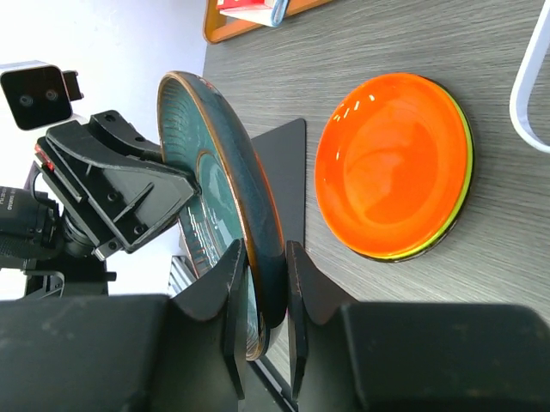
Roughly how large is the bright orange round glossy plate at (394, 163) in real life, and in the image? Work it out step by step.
True size ≈ 14.6 cm
Opposite edges: (364, 255), (423, 78)
Size in pixels = √((423 − 364)² + (255 − 78)²) = 187 px
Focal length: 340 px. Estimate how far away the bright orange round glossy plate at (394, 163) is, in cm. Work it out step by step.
Distance from the camera = focal length × true size ÷ size in pixels = 340 × 14.6 ÷ 187 = 26.5 cm
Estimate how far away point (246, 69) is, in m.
0.560
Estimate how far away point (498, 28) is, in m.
0.235
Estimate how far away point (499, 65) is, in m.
0.233
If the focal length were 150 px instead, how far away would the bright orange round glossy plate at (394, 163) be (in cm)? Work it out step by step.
Distance from the camera = focal length × true size ÷ size in pixels = 150 × 14.6 ÷ 187 = 11.7 cm
